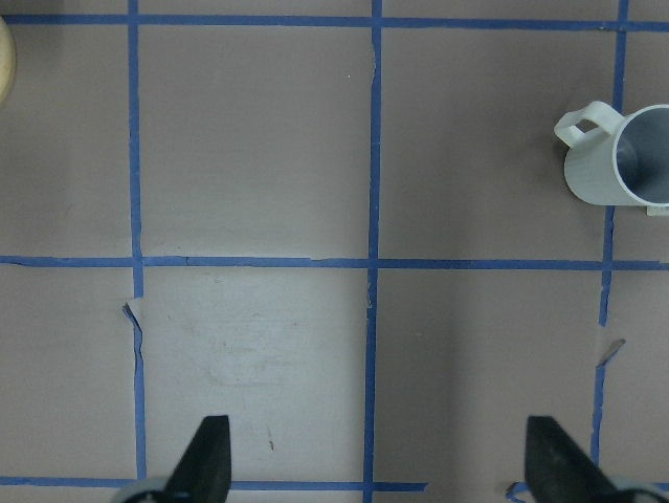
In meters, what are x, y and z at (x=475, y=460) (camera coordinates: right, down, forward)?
(0.150, 0.222, 0.515)

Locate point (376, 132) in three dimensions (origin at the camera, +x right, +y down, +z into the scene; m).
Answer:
(0.042, -0.119, 0.488)

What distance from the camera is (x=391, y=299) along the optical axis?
1.644 feet

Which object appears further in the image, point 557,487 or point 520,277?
point 520,277

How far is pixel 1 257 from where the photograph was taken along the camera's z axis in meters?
0.497

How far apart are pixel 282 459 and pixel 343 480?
7.0cm

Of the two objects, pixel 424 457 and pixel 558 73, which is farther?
pixel 424 457

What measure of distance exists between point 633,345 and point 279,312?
0.372m

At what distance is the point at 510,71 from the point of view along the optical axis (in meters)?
0.483

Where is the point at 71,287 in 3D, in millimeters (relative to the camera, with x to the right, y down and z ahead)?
(-270, 37, 500)

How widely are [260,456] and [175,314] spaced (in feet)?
0.573

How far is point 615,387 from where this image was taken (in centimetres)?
50.8

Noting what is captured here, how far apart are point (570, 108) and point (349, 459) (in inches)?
16.80

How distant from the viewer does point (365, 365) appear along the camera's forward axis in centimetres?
50.7

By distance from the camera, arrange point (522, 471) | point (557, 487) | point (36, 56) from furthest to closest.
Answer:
1. point (522, 471)
2. point (36, 56)
3. point (557, 487)

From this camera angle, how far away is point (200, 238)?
0.496m

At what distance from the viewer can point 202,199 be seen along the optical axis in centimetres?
49.3

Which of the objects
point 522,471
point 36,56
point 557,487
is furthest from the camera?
point 522,471

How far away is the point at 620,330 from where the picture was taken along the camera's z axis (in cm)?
50.3

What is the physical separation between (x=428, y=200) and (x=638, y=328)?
0.257 m

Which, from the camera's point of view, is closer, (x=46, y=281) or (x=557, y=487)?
(x=557, y=487)

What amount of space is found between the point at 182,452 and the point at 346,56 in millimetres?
442

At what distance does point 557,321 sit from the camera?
503mm
